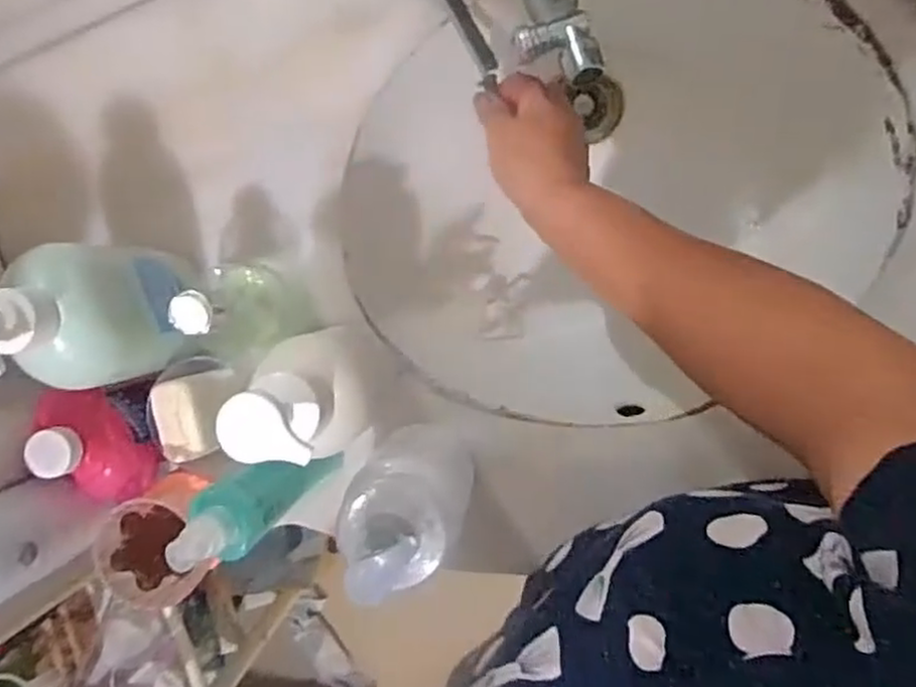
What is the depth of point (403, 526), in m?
0.418
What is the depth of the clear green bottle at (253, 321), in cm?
48.8
